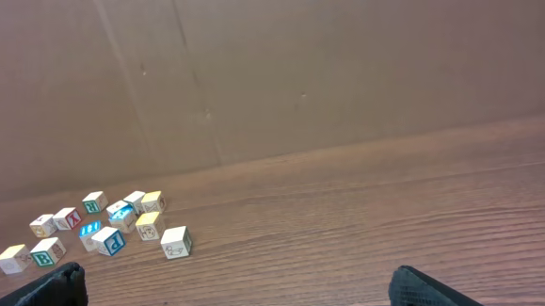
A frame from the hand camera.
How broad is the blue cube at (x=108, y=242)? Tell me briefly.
Something like 4.4cm.

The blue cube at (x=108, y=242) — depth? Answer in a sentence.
That's 44.6cm.

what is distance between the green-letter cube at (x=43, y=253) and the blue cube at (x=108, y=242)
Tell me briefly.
Close to 10.8cm.

